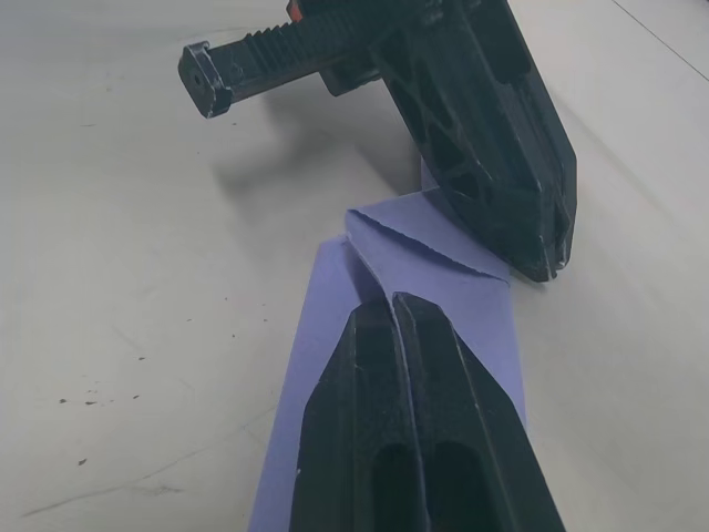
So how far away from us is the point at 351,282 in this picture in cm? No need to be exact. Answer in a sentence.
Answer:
The point at 351,282 is at a depth of 11 cm.
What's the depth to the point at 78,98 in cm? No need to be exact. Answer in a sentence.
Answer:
The z-distance from the camera to the point at 78,98 is 14 cm.
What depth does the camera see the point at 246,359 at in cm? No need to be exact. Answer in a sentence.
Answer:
In camera coordinates, the point at 246,359 has a depth of 10 cm.
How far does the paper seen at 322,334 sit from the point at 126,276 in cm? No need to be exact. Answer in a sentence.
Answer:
Taking depth into account, the point at 126,276 and the paper seen at 322,334 are 5 cm apart.
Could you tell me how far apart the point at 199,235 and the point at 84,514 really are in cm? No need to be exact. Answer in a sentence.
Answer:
Measured in 3D, the distance from the point at 199,235 to the point at 84,514 is 7 cm.
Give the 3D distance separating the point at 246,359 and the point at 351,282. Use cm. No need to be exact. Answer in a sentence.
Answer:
The real-world distance between the point at 246,359 and the point at 351,282 is approximately 3 cm.
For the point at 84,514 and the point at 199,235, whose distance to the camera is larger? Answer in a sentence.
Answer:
Between the point at 84,514 and the point at 199,235, the more distant from the lens is the point at 199,235.
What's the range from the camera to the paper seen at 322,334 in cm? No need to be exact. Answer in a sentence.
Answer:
The paper seen at 322,334 appears at a camera distance of 10 cm.
